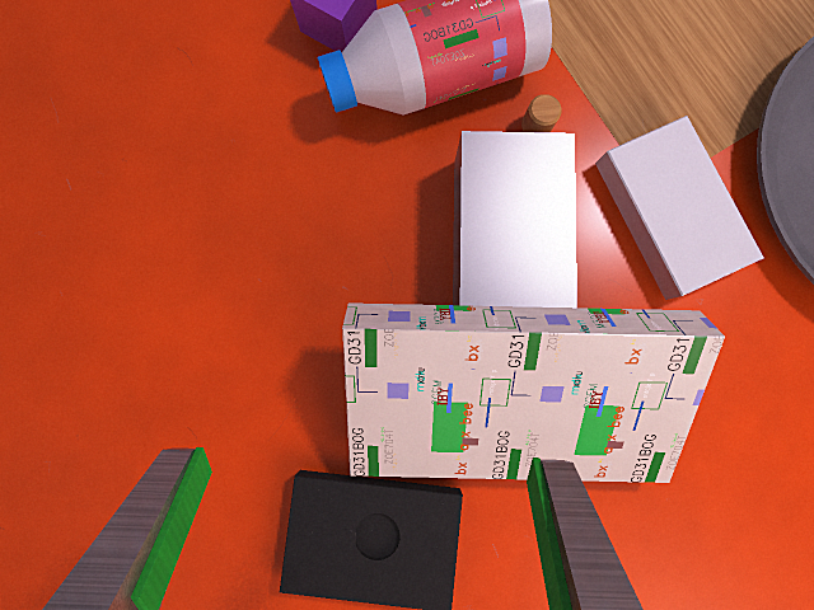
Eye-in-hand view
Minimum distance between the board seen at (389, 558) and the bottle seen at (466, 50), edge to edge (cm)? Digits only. 20.3
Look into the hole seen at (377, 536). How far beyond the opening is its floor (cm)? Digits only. 0.4
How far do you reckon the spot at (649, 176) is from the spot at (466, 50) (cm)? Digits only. 12.4
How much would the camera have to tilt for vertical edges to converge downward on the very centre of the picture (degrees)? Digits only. 6
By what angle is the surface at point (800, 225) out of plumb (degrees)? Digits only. 89
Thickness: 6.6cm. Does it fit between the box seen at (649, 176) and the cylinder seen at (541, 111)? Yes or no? No.
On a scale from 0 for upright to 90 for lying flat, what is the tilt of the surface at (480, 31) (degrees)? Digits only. 63
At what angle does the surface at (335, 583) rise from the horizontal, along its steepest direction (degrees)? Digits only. 0
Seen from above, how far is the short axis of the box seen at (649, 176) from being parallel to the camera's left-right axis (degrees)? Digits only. 24
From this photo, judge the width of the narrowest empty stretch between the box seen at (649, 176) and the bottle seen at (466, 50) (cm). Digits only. 6.0
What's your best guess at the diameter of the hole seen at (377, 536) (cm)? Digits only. 2.4
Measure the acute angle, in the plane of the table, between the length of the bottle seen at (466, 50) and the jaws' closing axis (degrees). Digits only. 21
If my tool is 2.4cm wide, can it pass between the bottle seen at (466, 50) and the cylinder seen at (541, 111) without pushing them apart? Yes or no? No.
